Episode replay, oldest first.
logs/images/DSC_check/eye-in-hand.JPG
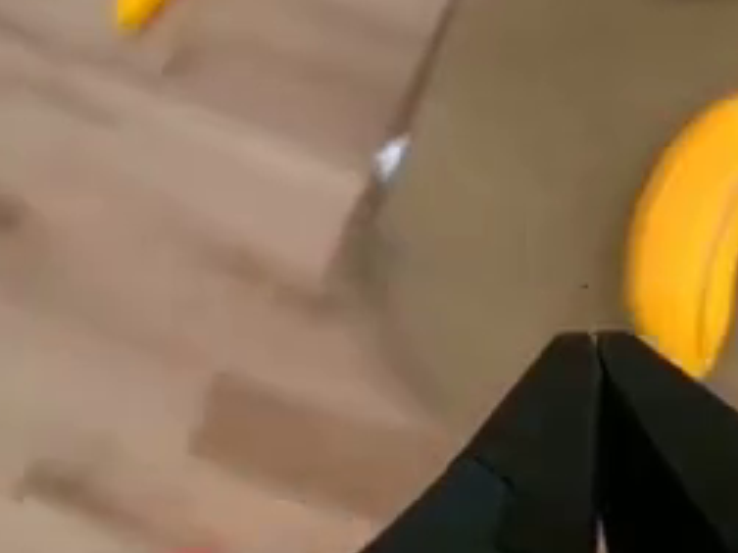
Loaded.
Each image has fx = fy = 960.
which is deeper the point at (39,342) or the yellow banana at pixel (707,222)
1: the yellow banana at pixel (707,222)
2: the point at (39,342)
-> 2: the point at (39,342)
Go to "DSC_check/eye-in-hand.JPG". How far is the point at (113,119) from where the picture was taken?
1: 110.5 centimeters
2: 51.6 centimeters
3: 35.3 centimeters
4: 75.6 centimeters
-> 3: 35.3 centimeters
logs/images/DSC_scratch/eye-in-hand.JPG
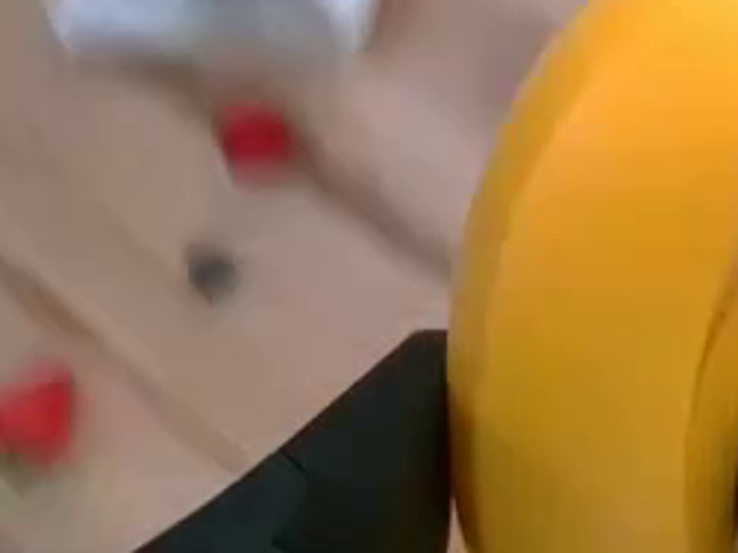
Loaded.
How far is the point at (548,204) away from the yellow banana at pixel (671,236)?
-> 1.1 centimeters
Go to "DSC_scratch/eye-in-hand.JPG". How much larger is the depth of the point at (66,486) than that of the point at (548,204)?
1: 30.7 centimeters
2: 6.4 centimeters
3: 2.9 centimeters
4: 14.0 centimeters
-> 1: 30.7 centimeters
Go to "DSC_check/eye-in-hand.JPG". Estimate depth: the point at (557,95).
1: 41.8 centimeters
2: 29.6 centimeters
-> 2: 29.6 centimeters
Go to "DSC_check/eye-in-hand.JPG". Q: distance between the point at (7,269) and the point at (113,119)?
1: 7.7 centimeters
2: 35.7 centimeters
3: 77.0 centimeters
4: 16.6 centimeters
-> 1: 7.7 centimeters
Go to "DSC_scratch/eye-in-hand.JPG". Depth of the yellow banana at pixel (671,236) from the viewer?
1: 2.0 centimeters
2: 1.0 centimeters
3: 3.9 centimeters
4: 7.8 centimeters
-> 4: 7.8 centimeters
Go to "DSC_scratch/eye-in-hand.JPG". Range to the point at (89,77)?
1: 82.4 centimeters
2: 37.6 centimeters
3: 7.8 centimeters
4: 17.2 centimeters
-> 2: 37.6 centimeters
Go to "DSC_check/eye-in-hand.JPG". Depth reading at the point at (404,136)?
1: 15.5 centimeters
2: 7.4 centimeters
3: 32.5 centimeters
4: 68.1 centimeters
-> 3: 32.5 centimeters
